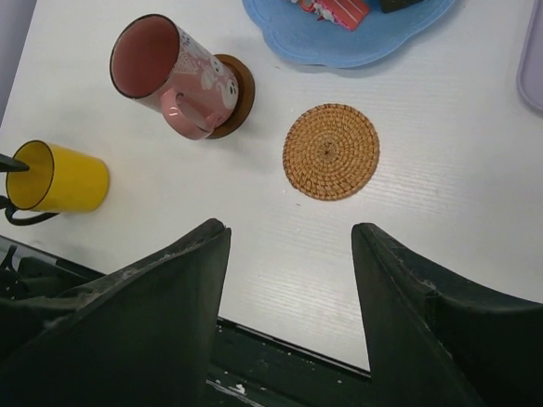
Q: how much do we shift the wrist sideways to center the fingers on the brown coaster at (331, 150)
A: 1.6 inches to the right.
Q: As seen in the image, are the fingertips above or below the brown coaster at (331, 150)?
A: Below.
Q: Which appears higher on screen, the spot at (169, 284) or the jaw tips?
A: The jaw tips.
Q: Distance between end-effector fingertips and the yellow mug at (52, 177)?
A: 15.6 inches.
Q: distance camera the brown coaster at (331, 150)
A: 15.5 inches.
